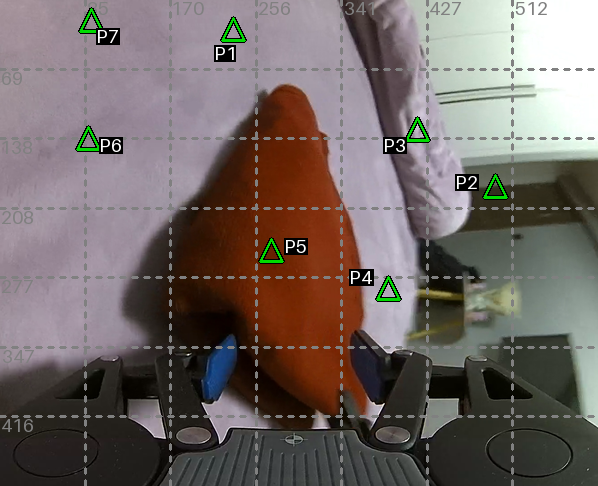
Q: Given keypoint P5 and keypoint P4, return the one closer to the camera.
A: keypoint P5
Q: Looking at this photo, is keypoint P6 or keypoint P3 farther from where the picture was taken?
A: keypoint P3
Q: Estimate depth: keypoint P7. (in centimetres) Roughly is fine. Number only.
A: 12
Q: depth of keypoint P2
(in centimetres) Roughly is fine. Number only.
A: 350
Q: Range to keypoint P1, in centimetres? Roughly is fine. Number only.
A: 24
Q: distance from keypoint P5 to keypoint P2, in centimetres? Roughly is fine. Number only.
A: 412
